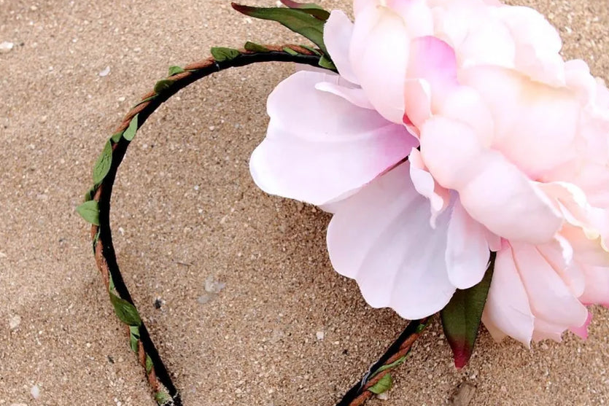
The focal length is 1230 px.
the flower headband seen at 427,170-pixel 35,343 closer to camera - the flower headband seen at 427,170
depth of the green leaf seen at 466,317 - 0.48 m
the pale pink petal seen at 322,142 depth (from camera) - 0.47 m
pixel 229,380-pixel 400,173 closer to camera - pixel 400,173
